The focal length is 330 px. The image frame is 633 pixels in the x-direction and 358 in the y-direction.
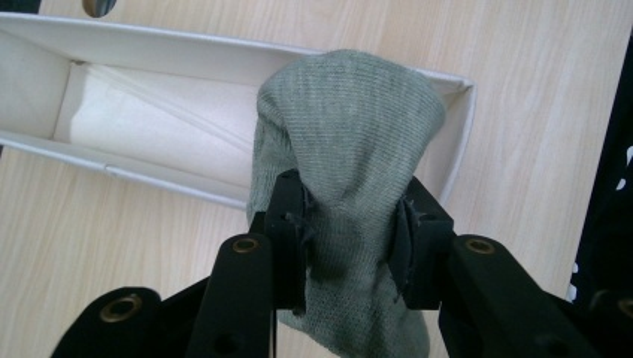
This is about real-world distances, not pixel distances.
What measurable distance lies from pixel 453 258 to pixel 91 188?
395 mm

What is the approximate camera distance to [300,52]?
0.198m

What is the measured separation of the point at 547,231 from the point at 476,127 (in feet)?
0.325

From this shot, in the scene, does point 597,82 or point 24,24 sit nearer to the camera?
point 597,82

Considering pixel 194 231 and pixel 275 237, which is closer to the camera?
pixel 275 237

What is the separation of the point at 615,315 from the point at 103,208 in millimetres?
406

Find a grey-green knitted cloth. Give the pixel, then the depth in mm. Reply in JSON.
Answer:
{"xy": [347, 172], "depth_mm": 92}

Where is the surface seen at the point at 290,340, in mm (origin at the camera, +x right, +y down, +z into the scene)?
(-24, 148, 295)

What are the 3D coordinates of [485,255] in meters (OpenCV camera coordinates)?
(0.036, 0.016, 0.069)

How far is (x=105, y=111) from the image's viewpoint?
33.9 cm

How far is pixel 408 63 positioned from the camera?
0.940 feet

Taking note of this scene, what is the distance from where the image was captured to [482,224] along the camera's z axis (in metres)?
0.265

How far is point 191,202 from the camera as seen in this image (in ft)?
1.067

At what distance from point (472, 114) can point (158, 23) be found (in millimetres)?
334

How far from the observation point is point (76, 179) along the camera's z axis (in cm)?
35.8

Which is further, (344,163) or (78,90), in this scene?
(78,90)

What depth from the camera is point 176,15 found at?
34.1cm

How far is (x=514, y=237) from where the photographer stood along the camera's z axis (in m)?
0.259
